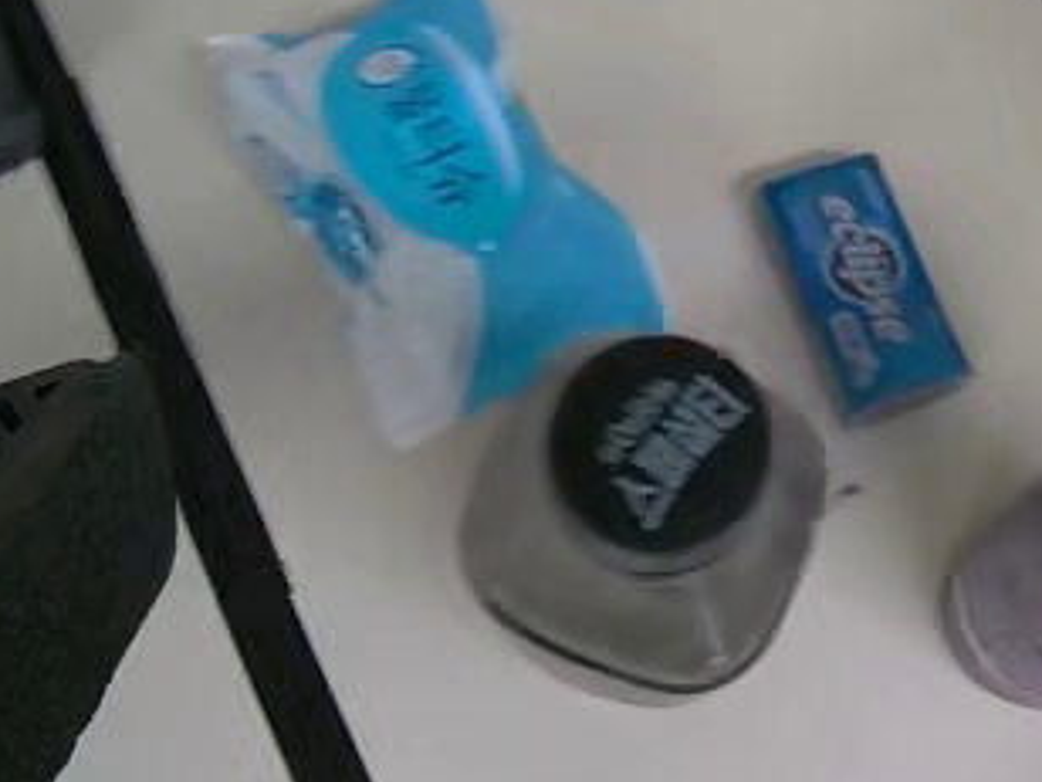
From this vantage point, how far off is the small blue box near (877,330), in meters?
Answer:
About 0.39 meters.
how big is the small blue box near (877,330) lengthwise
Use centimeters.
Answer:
About 8 centimeters.
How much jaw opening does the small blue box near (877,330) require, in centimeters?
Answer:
About 4 centimeters.
